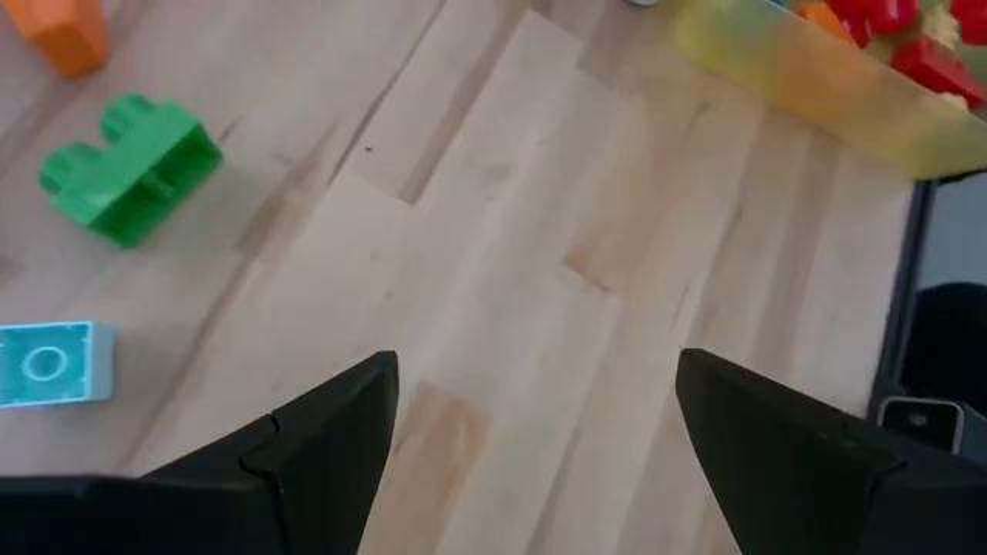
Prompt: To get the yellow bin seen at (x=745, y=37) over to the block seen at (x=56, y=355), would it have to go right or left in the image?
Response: left

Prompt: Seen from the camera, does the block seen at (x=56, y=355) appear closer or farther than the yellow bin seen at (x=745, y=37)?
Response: closer

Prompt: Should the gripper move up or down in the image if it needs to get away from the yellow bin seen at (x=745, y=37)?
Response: down

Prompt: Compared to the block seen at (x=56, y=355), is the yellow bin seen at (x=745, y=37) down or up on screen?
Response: up

